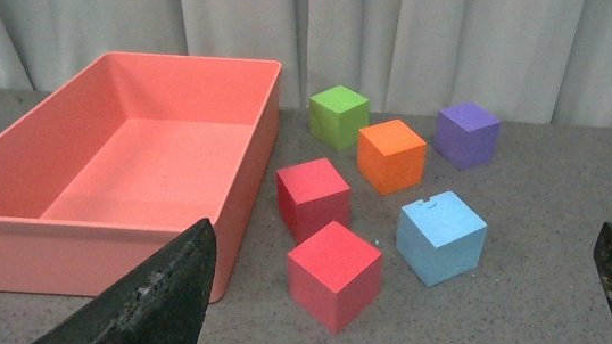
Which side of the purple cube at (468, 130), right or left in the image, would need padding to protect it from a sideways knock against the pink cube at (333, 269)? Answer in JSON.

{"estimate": "left"}

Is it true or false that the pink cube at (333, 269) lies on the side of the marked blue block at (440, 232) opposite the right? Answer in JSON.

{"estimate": "true"}

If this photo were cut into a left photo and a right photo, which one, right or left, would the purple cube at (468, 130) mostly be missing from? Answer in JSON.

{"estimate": "left"}

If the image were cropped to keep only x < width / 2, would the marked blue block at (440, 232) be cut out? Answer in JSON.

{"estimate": "yes"}

